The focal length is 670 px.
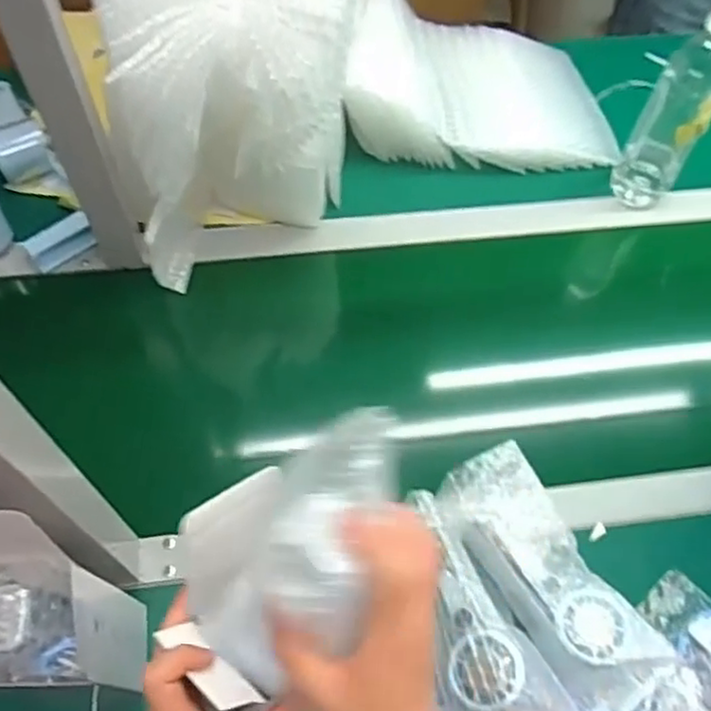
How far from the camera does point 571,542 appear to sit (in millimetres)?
526

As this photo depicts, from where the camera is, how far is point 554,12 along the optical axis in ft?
5.10

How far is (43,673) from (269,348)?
583 mm

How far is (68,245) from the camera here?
0.72 meters

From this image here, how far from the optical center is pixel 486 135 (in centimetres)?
79.5

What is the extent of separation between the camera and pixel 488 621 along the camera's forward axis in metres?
0.49

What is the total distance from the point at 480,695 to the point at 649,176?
1.987ft

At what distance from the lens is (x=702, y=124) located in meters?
0.71

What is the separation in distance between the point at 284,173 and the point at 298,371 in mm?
368

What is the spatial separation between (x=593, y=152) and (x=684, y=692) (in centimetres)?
59.6

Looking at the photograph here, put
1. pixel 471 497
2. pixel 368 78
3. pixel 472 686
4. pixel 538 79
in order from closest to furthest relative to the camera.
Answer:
pixel 472 686, pixel 471 497, pixel 368 78, pixel 538 79

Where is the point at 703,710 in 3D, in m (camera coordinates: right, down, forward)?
(0.278, 0.283, 0.512)

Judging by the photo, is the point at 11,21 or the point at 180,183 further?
the point at 180,183

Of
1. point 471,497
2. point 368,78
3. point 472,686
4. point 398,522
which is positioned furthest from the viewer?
point 368,78

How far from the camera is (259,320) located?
3.047 ft

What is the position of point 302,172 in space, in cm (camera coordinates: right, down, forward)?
(-5.2, -17.7, 67.1)

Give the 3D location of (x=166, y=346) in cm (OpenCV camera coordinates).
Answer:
(-25.6, -1.0, 91.1)

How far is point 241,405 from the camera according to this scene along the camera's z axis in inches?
37.97

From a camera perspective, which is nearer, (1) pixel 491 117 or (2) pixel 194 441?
(1) pixel 491 117

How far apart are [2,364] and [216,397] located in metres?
0.27

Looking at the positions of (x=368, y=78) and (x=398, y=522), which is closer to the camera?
(x=398, y=522)

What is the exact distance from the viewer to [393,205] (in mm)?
872

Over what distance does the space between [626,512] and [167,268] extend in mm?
523
